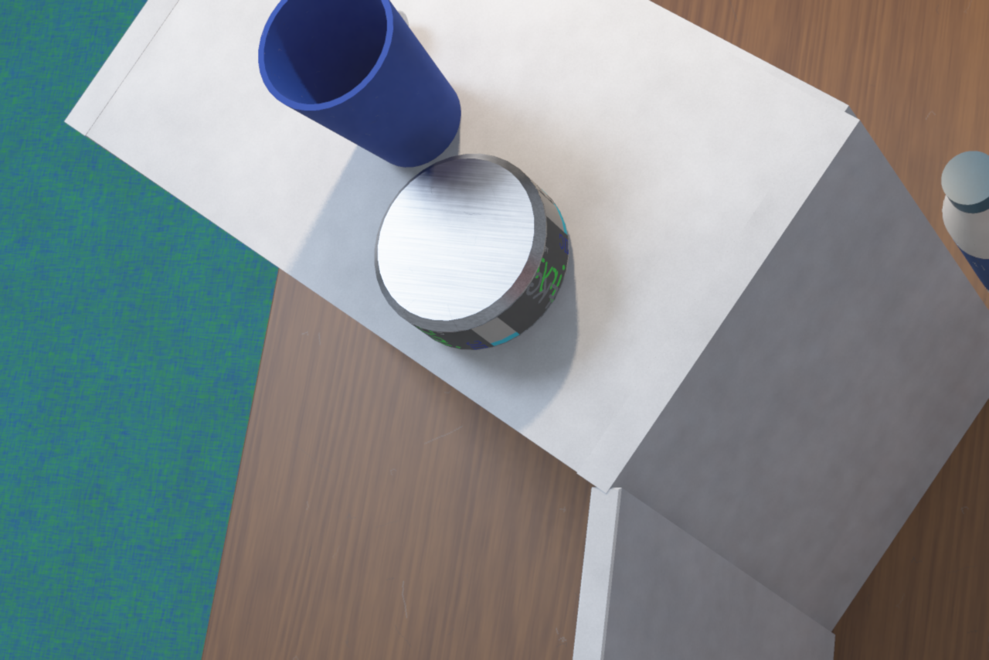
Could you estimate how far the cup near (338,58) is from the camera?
1.03 m
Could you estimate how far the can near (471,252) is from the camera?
0.97 m
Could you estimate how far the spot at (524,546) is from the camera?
1.34 m
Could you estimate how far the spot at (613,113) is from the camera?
1.01 m
